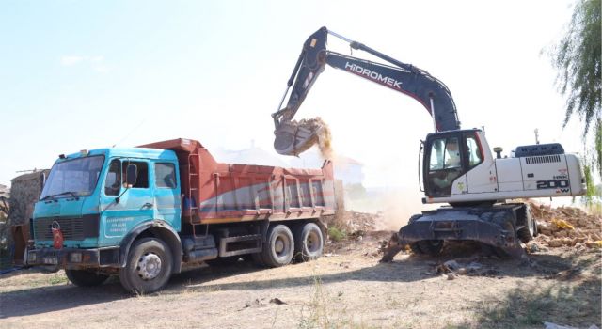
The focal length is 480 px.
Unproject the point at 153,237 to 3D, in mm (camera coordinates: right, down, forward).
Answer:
(-2737, 1355, 8977)

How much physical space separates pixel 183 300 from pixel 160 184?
7.77ft

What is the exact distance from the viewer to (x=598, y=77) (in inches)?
364

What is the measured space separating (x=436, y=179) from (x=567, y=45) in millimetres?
3801

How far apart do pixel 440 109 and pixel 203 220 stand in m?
6.48

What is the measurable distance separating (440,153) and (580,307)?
4991mm

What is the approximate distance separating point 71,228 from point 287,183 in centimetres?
518

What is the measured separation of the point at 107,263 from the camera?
8.05 m

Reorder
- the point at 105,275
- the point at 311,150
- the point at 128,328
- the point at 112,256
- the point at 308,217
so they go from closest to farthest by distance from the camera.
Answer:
the point at 128,328 < the point at 112,256 < the point at 105,275 < the point at 308,217 < the point at 311,150

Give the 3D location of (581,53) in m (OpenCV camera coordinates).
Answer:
(5.47, -2.17, 9.41)

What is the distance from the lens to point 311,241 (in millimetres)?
12797

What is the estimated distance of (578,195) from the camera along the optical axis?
10.0 m

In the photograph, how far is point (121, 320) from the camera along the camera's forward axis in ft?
21.9

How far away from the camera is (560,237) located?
13.1 m

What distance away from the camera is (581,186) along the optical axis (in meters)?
9.80

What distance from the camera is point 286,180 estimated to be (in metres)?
11.9

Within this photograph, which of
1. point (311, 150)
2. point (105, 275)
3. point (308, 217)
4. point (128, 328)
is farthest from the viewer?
point (311, 150)

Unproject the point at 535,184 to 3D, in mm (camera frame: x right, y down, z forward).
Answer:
(4861, 419, 10000)

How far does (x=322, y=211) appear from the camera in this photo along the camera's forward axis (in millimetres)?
12922

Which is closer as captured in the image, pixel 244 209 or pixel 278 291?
pixel 278 291

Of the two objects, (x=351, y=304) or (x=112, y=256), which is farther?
(x=112, y=256)

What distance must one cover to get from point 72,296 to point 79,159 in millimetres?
2556

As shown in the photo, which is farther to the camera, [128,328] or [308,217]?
[308,217]
